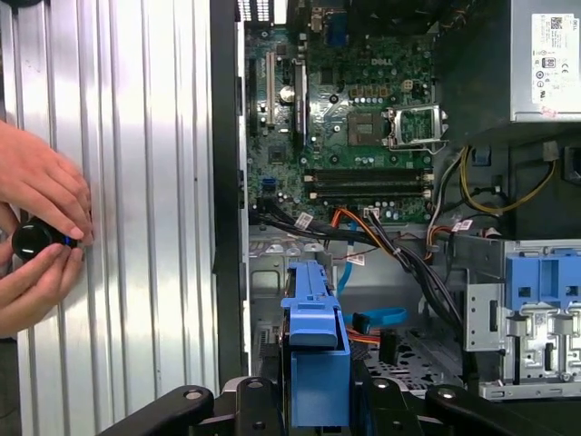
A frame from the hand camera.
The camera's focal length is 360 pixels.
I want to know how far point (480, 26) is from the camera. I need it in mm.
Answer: Roughly 356 mm.
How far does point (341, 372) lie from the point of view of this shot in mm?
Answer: Roughly 127 mm.
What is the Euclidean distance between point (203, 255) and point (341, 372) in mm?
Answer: Roughly 363 mm.
